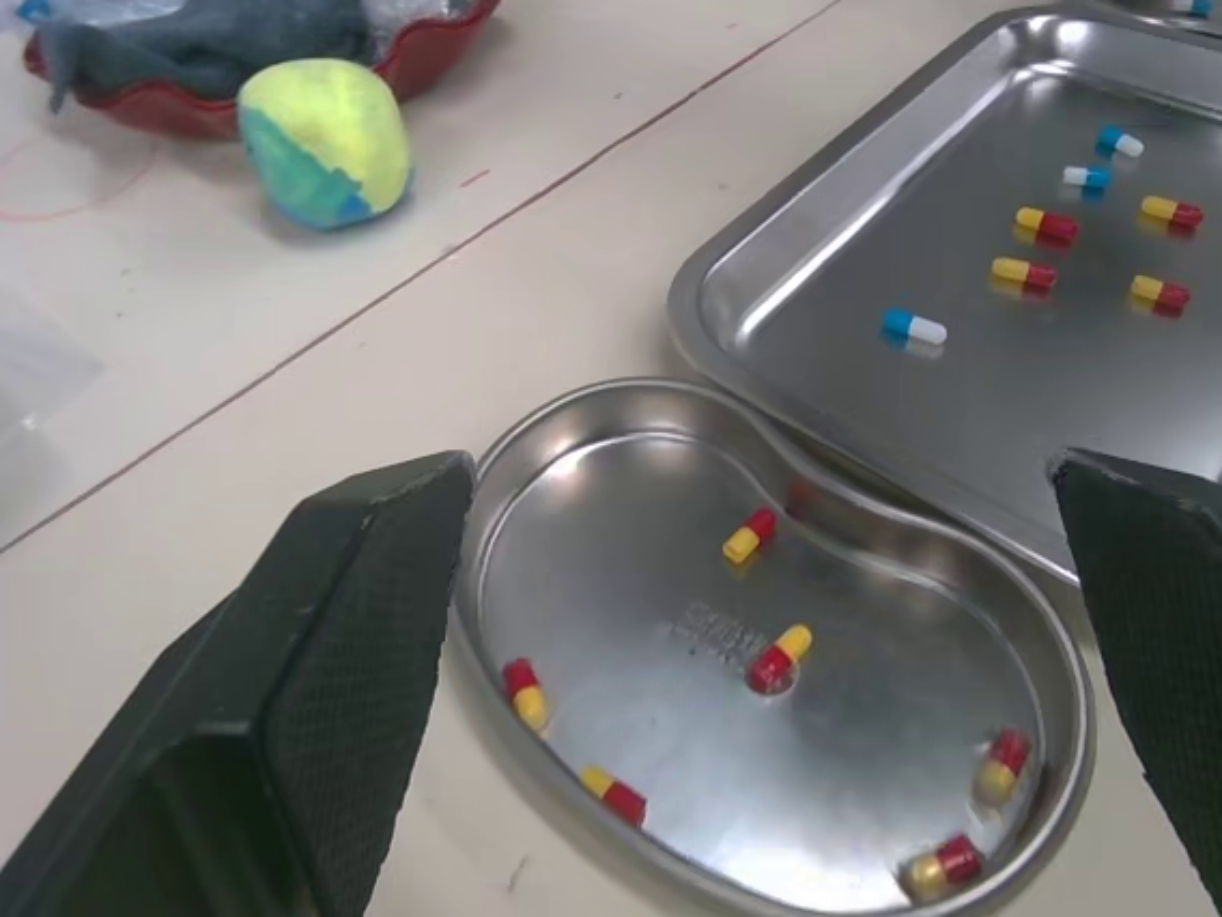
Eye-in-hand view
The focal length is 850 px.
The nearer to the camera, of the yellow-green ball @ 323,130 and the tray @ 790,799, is the tray.
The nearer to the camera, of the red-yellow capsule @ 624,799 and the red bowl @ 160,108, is the red-yellow capsule.
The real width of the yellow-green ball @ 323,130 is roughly 6.0 centimetres.
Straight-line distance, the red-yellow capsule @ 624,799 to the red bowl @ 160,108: 35.9 centimetres.
